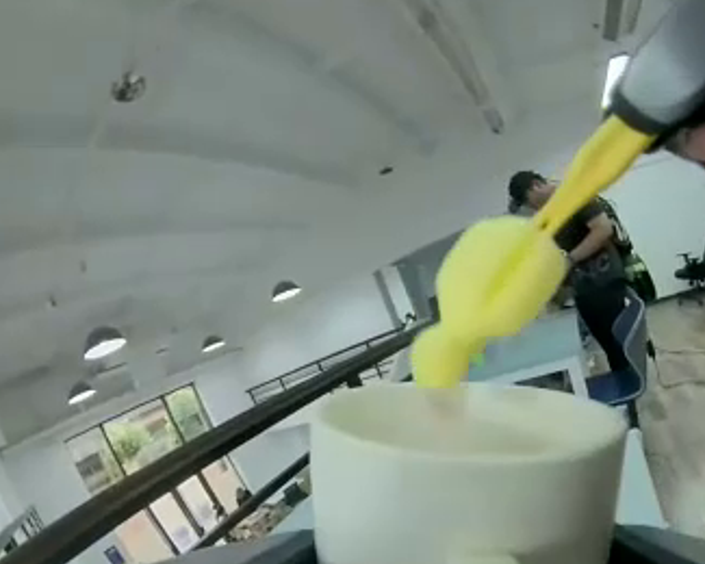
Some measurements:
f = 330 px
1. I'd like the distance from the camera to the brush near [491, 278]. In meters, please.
approximately 0.09 metres
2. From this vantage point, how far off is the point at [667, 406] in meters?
approximately 1.28 metres
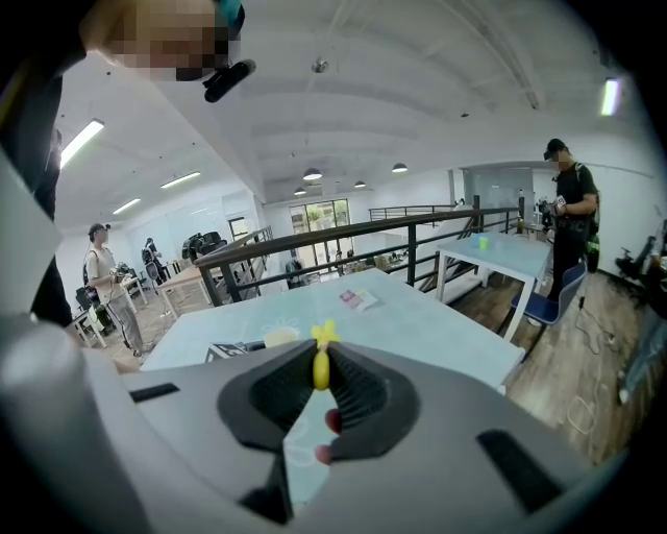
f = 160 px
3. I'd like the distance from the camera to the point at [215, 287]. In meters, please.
approximately 0.92 metres
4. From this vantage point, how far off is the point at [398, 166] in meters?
approximately 4.41 metres
